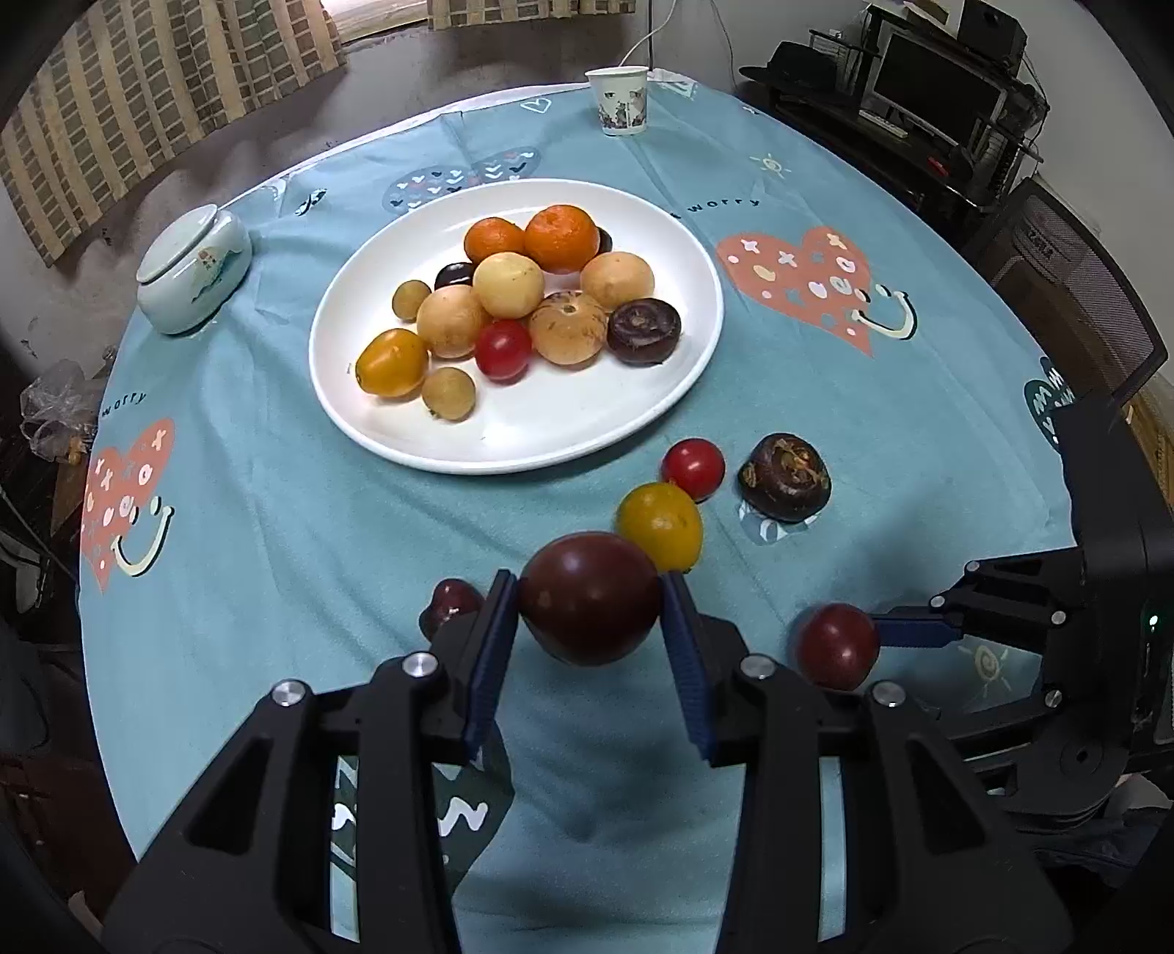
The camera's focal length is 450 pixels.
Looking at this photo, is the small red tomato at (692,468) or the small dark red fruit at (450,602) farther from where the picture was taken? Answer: the small red tomato
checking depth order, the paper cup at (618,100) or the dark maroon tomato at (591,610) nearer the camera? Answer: the dark maroon tomato
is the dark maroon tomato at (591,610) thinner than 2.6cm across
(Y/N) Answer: N
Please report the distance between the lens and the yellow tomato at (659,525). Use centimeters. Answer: 18.1cm
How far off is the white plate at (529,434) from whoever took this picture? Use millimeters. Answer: 230mm
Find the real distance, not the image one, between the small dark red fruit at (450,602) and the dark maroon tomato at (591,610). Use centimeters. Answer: 9.2cm
